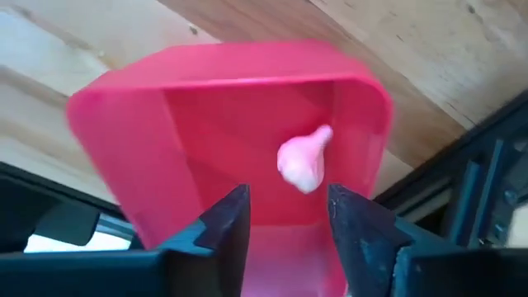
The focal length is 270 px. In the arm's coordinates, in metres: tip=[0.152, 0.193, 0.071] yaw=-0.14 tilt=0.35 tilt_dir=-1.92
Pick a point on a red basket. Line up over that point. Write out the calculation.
Red basket: at (184, 120)
Spot straight below the gripper: (295, 98)
Error right in the picture ≈ -0.073 m
Error up in the picture ≈ -0.017 m
Picture right, in the arm's axes = (cos(yaw), sin(yaw)) = (cos(-0.14), sin(-0.14)) = (0.990, -0.140)
Picture up, in the arm's axes = (-sin(yaw), cos(yaw)) = (0.140, 0.990)
Move = error right × picture right + error up × picture up = -0.073 × (0.990, -0.140) + (-0.017) × (0.140, 0.990) = (-0.075, -0.007) m
Goal = tip + move = (0.152, 0.193) + (-0.075, -0.007) = (0.077, 0.186) m
Length of the move = √((-0.075)² + (-0.007)²) = 0.075 m
Lined up to begin with (within 0.02 m)? 0.075 ≥ 0.02, so no
